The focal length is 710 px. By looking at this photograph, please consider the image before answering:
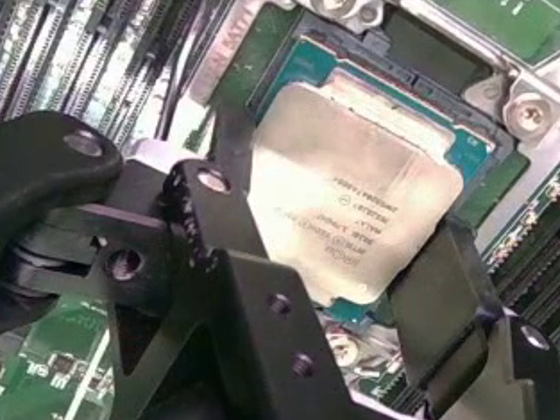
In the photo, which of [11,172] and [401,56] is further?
[401,56]

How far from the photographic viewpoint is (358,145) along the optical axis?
0.14m

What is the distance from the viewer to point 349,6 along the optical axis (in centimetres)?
13.3

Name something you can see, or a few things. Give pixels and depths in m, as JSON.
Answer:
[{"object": "socket", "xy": [435, 40], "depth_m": 0.140}, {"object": "cpu", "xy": [355, 210], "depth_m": 0.146}]

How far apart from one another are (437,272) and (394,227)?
0.042 ft

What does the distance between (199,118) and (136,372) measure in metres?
0.06

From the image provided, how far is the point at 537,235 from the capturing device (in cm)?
16.1

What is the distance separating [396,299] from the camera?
0.505 feet

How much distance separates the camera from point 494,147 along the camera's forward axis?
144 millimetres

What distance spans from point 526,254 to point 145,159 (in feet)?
0.30

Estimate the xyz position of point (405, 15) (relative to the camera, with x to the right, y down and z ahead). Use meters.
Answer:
(0.024, -0.038, 0.137)

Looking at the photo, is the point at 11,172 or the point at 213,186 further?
the point at 213,186

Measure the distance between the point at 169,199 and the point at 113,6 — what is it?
0.154 ft

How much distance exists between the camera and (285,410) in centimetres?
7.1

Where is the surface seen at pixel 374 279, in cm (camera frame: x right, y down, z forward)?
(2.1, 1.5, 15.5)

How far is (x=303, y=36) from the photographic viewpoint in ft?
0.45

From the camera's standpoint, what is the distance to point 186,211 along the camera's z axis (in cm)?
10.6

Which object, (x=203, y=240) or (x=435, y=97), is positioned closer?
(x=203, y=240)
